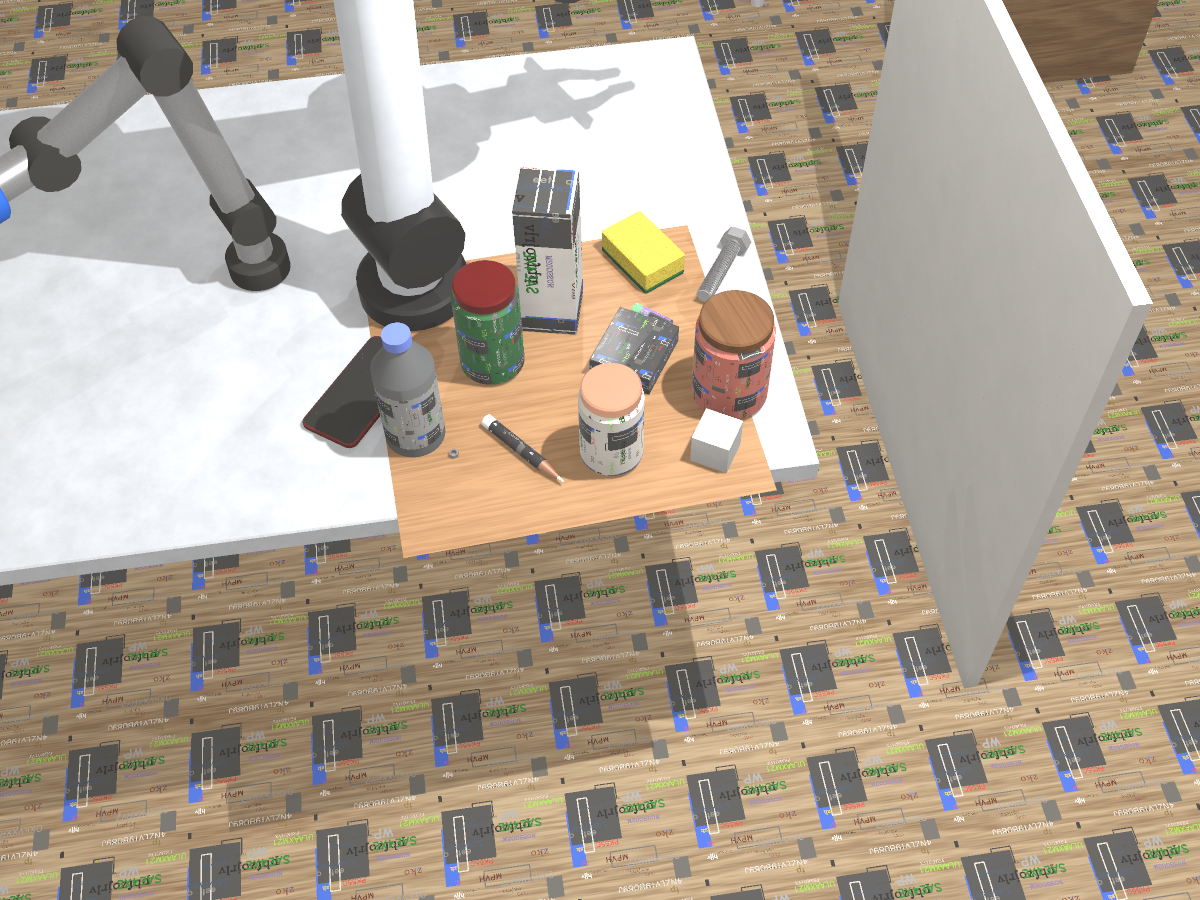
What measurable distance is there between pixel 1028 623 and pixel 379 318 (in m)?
1.104

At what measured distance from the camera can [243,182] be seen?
62.98 inches

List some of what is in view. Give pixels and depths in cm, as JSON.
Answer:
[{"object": "block", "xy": [716, 440], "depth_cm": 152.4}, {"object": "jar", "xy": [611, 419], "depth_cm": 146.6}]

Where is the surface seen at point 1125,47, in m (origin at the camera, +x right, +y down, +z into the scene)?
(1.032, -0.791, 2.802)

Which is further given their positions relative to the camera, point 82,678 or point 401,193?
point 82,678

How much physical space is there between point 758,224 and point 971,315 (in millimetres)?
840

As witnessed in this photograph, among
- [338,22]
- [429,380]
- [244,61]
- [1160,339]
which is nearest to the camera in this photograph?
[338,22]

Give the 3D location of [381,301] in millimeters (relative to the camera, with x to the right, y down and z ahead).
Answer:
(-253, -172, 1654)

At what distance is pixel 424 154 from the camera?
4.968 ft

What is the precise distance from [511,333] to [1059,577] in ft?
3.513

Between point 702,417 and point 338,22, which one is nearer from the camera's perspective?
point 338,22

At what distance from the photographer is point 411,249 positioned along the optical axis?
1.571 meters

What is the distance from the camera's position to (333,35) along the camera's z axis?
2.962 meters

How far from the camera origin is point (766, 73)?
9.440 feet

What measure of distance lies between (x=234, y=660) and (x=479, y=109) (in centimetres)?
88.9

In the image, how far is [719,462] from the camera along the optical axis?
5.056 ft

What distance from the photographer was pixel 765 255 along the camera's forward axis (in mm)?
2589

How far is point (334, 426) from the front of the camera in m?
1.584
